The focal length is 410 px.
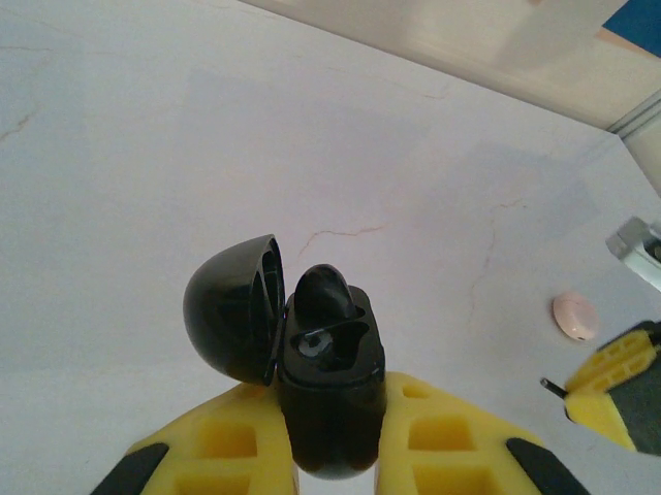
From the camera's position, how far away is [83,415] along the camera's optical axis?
0.659ft

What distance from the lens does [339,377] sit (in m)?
0.07

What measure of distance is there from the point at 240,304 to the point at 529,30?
2.222ft

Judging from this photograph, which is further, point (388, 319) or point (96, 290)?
point (388, 319)

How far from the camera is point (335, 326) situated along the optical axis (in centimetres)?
8.4

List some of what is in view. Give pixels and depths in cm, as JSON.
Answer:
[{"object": "table", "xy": [156, 155], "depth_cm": 29.6}]

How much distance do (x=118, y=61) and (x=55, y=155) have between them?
109 millimetres

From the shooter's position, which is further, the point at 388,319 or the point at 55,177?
the point at 388,319

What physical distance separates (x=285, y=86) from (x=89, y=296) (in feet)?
0.89

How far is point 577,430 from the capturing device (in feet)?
1.13

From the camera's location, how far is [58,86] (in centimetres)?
28.8

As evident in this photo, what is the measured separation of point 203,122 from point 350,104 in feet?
0.56

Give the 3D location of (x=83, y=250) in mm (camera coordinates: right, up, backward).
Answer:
(-148, -3, -240)

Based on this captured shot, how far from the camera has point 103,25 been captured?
337mm

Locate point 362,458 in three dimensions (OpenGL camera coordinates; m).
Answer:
(0.006, -0.039, -0.075)

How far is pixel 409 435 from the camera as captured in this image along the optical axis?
0.07m

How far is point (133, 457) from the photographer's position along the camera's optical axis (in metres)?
0.06

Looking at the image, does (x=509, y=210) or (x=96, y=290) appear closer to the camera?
(x=96, y=290)
